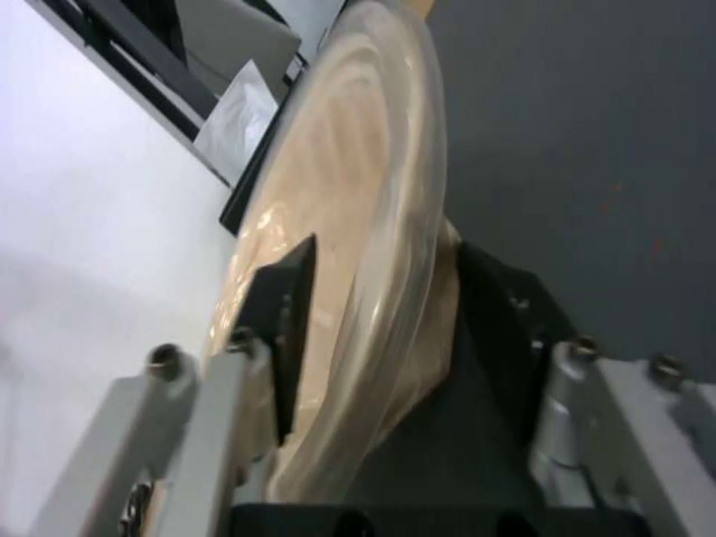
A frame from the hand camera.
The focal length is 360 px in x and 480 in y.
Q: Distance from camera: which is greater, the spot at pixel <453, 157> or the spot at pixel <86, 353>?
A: the spot at pixel <86, 353>
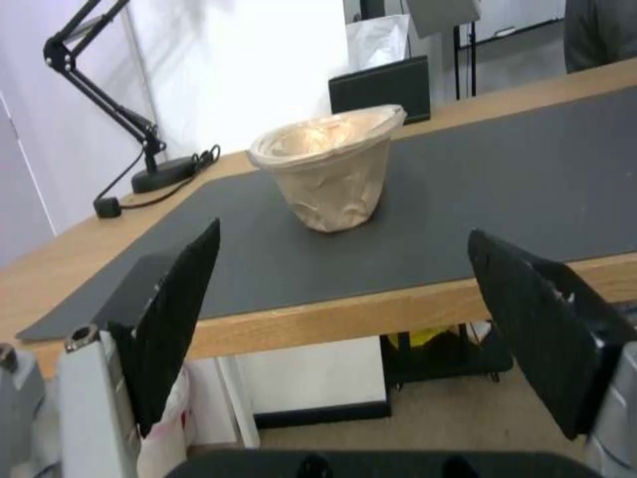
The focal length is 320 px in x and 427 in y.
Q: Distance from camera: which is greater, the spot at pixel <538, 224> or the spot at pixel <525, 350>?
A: the spot at pixel <538, 224>
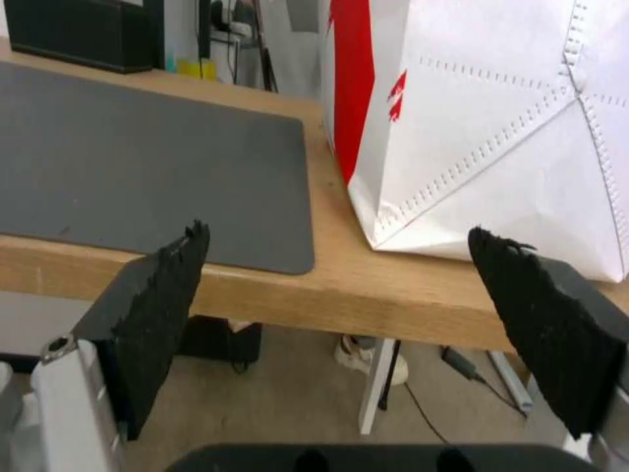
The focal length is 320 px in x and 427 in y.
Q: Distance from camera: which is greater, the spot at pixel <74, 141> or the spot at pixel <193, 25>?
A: the spot at pixel <193, 25>
